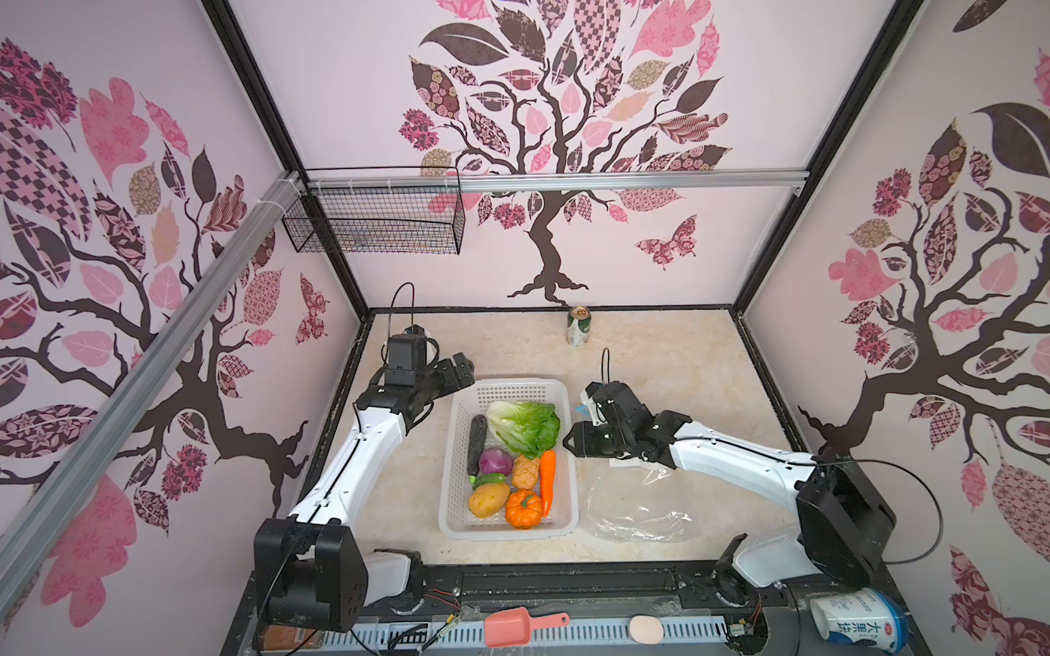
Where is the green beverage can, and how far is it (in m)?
(578, 325), 1.068 m
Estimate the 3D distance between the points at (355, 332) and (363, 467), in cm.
86.8
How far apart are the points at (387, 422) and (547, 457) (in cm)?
43.9
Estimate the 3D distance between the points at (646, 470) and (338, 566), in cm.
68.6
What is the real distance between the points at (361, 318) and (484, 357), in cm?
44.3
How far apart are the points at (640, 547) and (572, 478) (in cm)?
20.7
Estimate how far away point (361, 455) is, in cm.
49.7
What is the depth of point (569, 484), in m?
0.792
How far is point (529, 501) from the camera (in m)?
0.815
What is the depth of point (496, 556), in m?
0.808
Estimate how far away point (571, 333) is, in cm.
109.6
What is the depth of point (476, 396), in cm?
95.6
